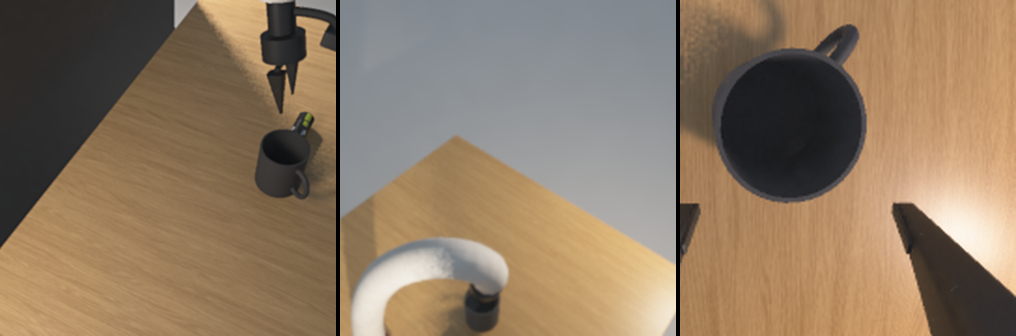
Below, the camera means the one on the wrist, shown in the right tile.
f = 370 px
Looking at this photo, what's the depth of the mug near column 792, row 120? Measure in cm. ~28.6 cm
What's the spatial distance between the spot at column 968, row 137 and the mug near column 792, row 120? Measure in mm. ~182 mm
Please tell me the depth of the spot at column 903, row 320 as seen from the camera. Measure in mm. ~385 mm
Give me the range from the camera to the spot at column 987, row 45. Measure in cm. ~34.8 cm
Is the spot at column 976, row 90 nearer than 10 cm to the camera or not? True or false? false
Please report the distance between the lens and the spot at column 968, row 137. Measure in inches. ~14.2 in
